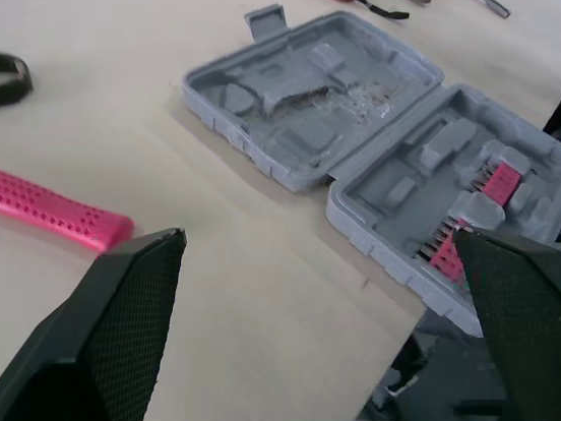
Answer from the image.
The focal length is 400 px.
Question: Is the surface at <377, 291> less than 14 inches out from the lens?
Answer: Yes.

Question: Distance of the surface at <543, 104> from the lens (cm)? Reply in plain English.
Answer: In this image, the depth of the surface at <543, 104> is roughly 38.1 centimeters.

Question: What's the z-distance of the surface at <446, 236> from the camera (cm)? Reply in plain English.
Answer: Looking through the camera, the surface at <446, 236> is about 23.6 centimeters away.

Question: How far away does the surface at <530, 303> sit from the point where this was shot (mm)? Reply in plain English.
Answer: From the lens, the surface at <530, 303> is about 71 millimeters away.

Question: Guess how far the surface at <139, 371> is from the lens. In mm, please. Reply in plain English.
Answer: The range from the camera to the surface at <139, 371> is 75 millimeters.

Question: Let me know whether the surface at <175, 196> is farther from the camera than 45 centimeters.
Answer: No.

